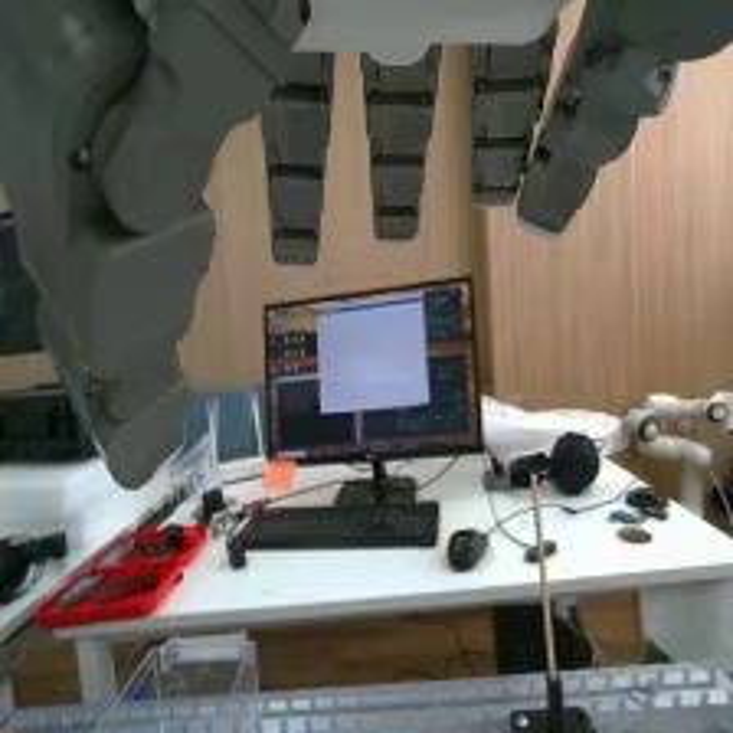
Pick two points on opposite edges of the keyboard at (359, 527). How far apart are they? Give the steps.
Physical span ≈ 41.3 cm
Edges: (243, 532), (436, 524)
Apparent span = √((436 - 243)² + (532 - 524)²) = 193 px
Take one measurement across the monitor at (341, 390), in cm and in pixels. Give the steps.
Physical span ≈ 52.3 cm
Edges: (265, 396), (474, 381)
Apparent span = √((474 - 265)² + (396 - 381)²) = 210 px
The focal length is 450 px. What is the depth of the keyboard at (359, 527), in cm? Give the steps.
Distance = focal length · physical span / apparent span = 450 · 41.3 / 193 = 96.3 cm
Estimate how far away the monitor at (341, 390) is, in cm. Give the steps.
Distance = focal length · physical span / apparent span = 450 · 52.3 / 210 = 112.1 cm
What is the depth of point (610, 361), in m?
2.522
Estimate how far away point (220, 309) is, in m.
2.707
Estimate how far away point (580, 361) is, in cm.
251.4
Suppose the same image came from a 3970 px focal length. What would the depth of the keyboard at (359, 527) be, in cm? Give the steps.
Distance = focal length · physical span / apparent span = 3970 · 41.3 / 193 = 849.5 cm
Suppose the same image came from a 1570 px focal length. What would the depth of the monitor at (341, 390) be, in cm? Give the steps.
Distance = focal length · physical span / apparent span = 1570 · 52.3 / 210 = 391.0 cm
